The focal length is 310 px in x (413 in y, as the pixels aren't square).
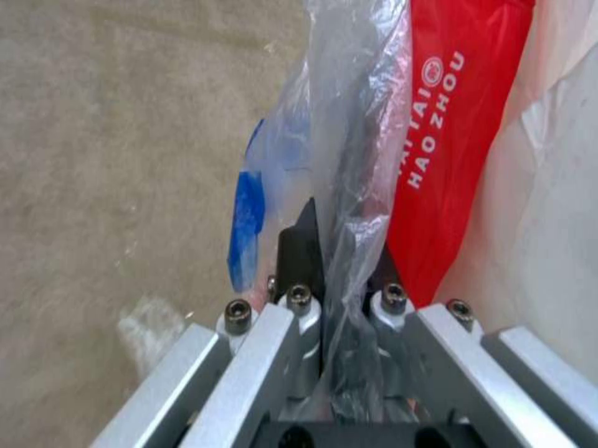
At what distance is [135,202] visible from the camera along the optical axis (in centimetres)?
55.4

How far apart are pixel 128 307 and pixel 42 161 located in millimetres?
253

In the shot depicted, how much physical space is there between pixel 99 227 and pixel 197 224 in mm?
162

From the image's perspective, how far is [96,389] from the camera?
417 mm

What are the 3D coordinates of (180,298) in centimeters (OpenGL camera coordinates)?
(-19.9, -9.6, -51.5)

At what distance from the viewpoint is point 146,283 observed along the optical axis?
0.50m

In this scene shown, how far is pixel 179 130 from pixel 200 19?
0.33m

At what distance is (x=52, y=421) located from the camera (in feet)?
1.27

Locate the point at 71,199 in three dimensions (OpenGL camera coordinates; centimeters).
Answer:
(-38.4, 3.0, -51.1)

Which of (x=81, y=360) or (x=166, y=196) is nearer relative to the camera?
(x=81, y=360)

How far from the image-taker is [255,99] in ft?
2.65

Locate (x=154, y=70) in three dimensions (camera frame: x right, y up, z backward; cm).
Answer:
(-33.6, 26.9, -70.8)

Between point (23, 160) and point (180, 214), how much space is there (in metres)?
0.26

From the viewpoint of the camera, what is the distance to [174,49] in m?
0.76

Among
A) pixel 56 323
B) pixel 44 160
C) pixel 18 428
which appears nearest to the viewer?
pixel 18 428

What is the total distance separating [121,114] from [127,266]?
0.869 ft

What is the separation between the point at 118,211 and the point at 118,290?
115mm

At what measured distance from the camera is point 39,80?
0.58m

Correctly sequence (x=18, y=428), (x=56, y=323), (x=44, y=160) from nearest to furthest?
(x=18, y=428) → (x=56, y=323) → (x=44, y=160)

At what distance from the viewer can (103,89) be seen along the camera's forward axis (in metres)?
0.63

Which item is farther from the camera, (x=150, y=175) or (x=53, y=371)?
(x=150, y=175)

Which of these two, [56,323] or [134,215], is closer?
[56,323]

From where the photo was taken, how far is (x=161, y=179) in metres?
0.59
